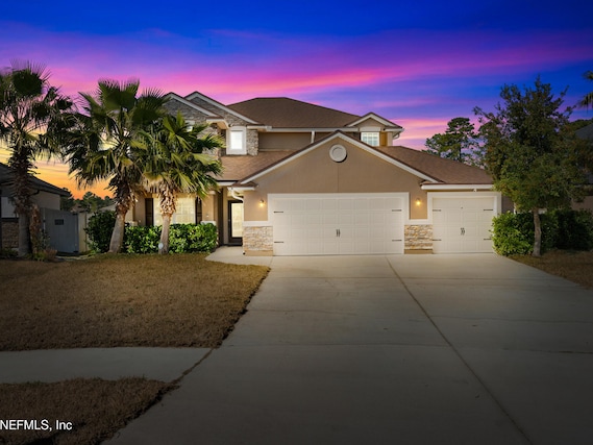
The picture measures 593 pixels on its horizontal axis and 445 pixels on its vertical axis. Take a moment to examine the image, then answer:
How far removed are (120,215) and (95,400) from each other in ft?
48.7

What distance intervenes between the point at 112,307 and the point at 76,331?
1659mm

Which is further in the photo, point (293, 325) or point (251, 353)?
point (293, 325)

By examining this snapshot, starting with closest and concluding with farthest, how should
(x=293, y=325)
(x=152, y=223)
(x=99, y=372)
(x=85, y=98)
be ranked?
(x=99, y=372)
(x=293, y=325)
(x=85, y=98)
(x=152, y=223)

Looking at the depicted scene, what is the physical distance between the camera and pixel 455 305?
382 inches

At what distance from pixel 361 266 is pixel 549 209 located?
8378 millimetres

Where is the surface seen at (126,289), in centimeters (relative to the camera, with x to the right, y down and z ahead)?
(-393, 154, 1120)

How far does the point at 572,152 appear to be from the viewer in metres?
16.4

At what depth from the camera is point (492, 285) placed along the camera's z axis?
1201 cm

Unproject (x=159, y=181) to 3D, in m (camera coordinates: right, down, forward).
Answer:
(-5.11, -1.52, 18.12)

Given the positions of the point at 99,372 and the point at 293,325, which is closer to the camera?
the point at 99,372

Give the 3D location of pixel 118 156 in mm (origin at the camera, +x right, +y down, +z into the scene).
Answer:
(-6486, -2390, 17609)

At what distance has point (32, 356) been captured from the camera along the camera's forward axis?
6474 millimetres

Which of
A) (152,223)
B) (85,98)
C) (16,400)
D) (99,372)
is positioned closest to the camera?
(16,400)

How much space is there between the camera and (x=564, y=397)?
5.06 meters

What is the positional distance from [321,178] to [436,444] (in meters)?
14.3

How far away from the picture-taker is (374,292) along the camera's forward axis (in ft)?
36.7

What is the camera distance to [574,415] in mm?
4620

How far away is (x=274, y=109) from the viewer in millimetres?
26208

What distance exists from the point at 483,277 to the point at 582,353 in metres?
6.52

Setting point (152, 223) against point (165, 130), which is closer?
point (165, 130)

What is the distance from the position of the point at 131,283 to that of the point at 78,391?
713 centimetres

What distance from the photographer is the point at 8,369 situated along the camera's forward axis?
5.95m
